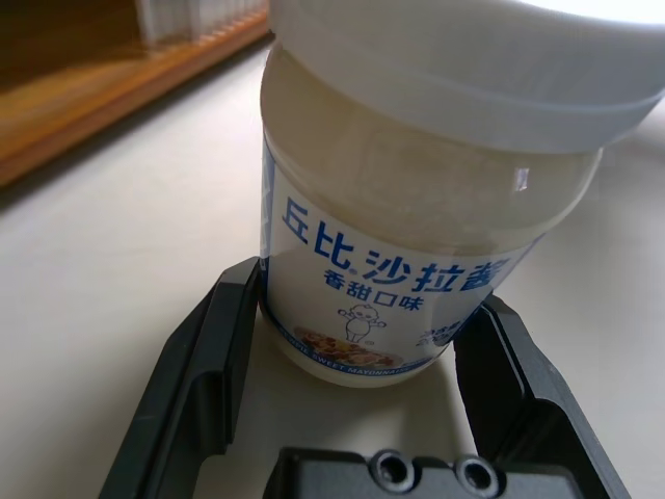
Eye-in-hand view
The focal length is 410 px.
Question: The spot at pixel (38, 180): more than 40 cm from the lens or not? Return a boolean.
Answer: False

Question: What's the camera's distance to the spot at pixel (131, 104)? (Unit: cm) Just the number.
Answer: 18.6

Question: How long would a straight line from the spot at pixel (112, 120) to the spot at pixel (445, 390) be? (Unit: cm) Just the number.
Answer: 17.6

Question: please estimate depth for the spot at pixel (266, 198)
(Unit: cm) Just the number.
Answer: 7.6

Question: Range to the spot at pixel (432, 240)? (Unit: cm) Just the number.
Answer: 6.1

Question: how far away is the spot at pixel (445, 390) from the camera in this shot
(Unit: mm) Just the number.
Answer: 110

